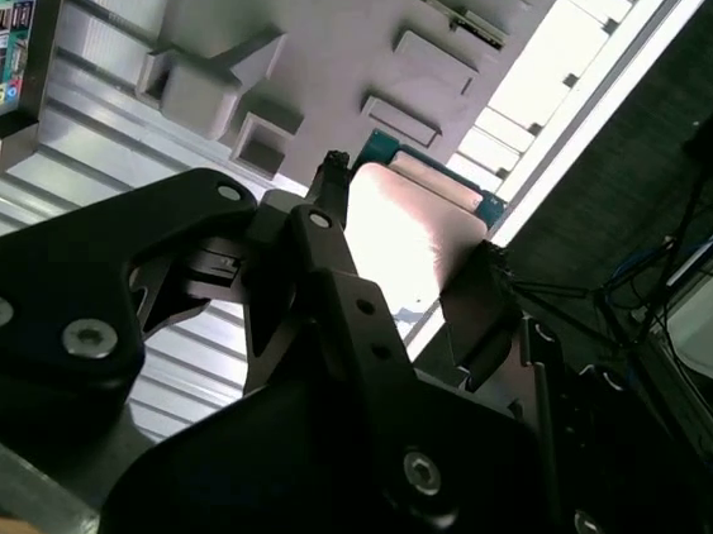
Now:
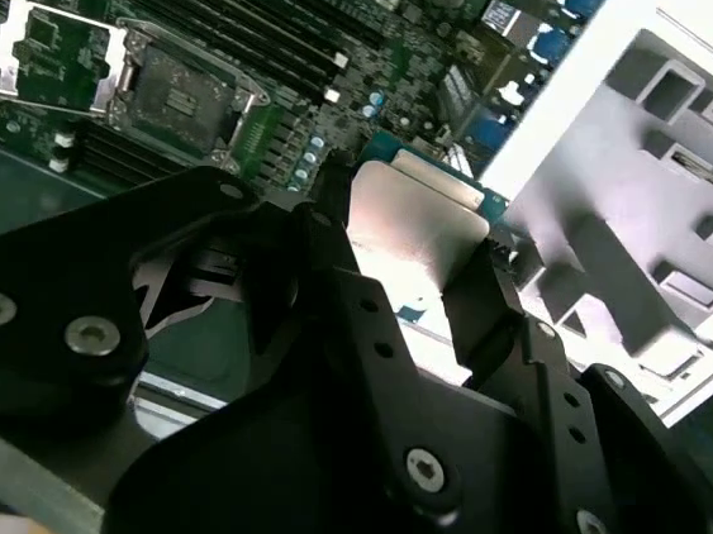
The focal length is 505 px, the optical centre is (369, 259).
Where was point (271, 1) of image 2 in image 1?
out of view
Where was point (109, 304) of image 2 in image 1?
on the gripper
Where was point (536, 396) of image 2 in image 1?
on the gripper
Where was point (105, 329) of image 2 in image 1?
on the gripper
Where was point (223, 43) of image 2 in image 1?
out of view
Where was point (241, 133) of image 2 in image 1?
out of view
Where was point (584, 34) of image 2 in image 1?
out of view
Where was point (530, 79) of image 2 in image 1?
out of view
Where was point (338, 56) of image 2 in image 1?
out of view
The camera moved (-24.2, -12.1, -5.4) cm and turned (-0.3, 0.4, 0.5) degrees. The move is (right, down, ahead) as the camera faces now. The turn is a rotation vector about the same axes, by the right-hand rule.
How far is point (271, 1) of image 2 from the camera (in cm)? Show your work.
In image 1: out of view, so can't triangulate
Depth ≈ 30.1 cm
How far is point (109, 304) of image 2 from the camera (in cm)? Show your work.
In image 1: it moves with the camera, so can't triangulate
Depth ≈ 6.8 cm
